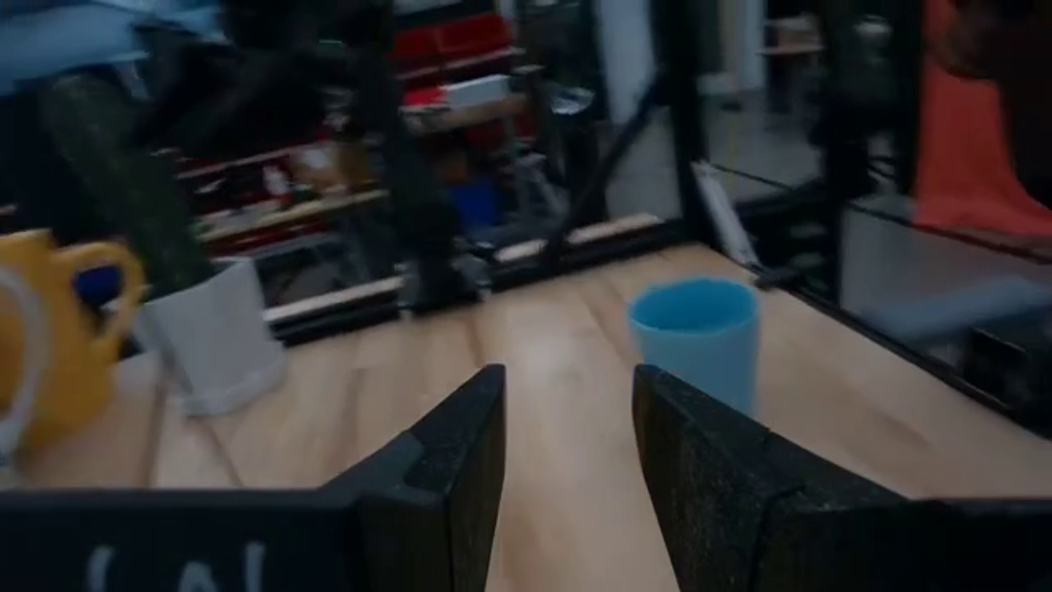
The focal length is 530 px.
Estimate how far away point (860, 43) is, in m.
0.687
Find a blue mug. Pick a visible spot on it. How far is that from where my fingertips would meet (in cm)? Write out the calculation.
Where the fingertips would meet: at (578, 394), depth ≈ 11.0 cm
Blue mug: at (696, 314), depth ≈ 40.8 cm
Forward = object depth − fingertip depth = 40.8 − 11.0 = 29.8 cm
Right of the fingertips ≈ 11.7 cm
Down from the fingertips ≈ -0.9 cm
Straight-line distance = √(forward² + right² + down²) = √(29.8² + 11.7² + (-0.9)²) = 32.0 cm
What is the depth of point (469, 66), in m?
4.000
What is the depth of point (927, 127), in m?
2.647
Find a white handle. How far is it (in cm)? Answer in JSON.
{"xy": [35, 321], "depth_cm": 25.1}
